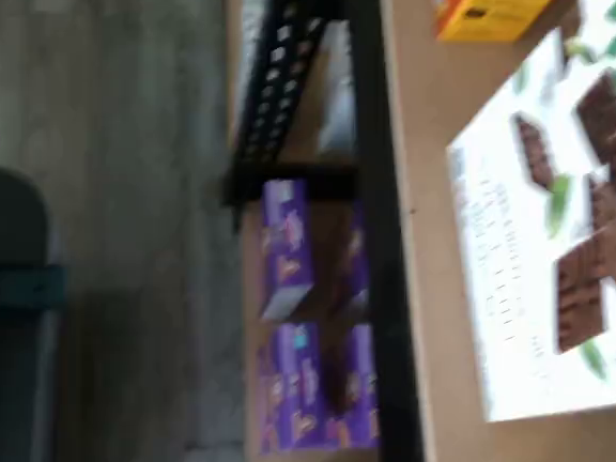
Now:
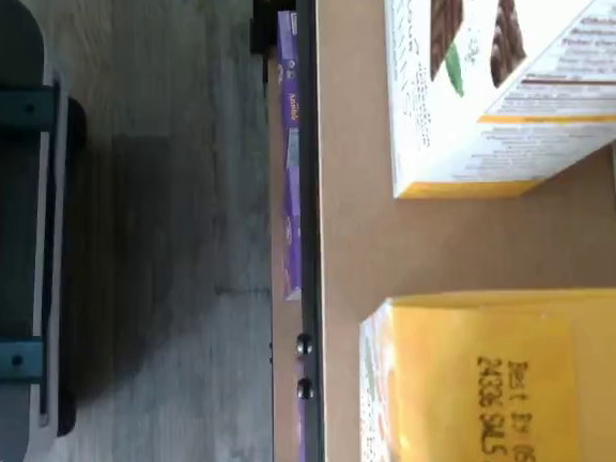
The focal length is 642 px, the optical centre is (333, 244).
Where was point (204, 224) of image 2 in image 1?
[175, 374]
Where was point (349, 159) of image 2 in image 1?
[448, 388]
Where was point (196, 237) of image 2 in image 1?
[166, 389]
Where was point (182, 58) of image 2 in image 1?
[153, 212]
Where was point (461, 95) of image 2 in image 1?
[605, 382]
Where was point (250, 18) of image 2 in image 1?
[220, 175]
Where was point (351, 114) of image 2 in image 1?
[446, 348]
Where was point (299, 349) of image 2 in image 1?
out of view
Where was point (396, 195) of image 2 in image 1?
[489, 420]
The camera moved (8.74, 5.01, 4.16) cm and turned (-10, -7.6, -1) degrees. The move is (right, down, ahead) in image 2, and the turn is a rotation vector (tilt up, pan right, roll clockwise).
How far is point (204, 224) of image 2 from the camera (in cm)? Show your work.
Same point in image 1: (175, 374)
Lens distortion: small
With the camera's turn undone = (175, 374) rotated by (10, 7.6, 1) degrees = (264, 257)
Shift in x = 264 - 204 = 60 px
Pixels from centre = 264 - 333 = -69 px
Depth = (focal length * move right - pixels from centre * move ahead) / shift = (642 * 8.74 - (-69) * 4.16) / 60 = (5611.08 - (-287.04)) / 60 = 5898.12 / 60 = 98.3 cm
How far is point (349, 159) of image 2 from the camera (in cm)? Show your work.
Same point in image 1: (448, 388)
Lens distortion: small
With the camera's turn undone = (448, 388) rotated by (10, 7.6, 1) degrees = (533, 279)
Shift in x = 533 - 349 = 184 px
Pixels from centre = 533 - 333 = 200 px
Depth = (focal length * move right - pixels from centre * move ahead) / shift = (642 * 8.74 - 200 * 4.16) / 184 = (5611.08 - 832) / 184 = 4779.08 / 184 = 26.0 cm
